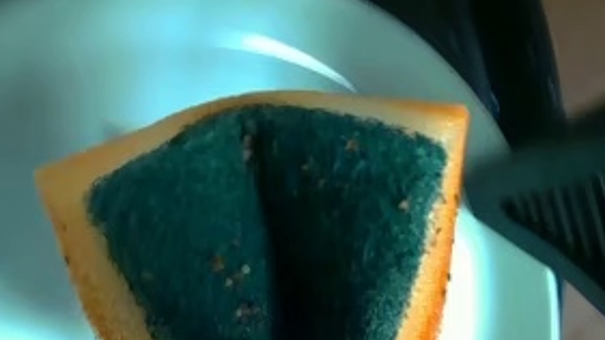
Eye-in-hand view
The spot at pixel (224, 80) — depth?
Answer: 203 mm
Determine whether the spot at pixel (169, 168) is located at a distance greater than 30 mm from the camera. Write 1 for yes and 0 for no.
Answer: 1
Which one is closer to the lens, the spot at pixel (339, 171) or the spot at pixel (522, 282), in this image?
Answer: the spot at pixel (339, 171)
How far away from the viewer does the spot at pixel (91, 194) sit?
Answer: 84 mm
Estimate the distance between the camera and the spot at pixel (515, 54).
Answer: 246 mm
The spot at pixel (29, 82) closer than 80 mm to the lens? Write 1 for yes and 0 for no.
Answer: 0
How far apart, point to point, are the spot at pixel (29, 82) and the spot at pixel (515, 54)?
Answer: 160 mm
